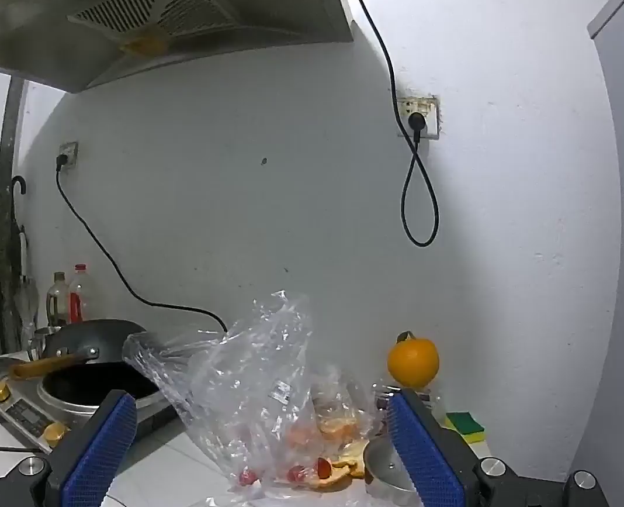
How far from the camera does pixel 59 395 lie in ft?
1.563

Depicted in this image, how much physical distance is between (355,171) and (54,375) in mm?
740

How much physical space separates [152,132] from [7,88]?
827 millimetres

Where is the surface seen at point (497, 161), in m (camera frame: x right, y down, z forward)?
(0.394, -0.200, 0.671)

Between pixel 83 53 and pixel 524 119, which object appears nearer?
pixel 524 119

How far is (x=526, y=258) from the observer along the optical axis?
2.173 ft

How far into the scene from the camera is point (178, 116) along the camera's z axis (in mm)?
834

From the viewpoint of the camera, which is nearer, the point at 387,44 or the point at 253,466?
the point at 253,466

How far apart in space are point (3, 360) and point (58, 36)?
83.3 centimetres

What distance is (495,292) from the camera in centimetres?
67.9

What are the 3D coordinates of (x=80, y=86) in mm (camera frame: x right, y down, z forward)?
(-709, -565, 888)

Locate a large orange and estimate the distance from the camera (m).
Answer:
(413, 361), 0.589 m

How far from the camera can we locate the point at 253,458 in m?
0.455

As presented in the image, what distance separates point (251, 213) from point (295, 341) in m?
0.370

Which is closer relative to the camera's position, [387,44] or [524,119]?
[524,119]

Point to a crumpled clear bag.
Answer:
[243,378]

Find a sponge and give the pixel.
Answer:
[465, 425]

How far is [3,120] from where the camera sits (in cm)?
89.2

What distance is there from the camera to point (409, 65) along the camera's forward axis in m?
0.704

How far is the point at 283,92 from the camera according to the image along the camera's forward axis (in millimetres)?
771
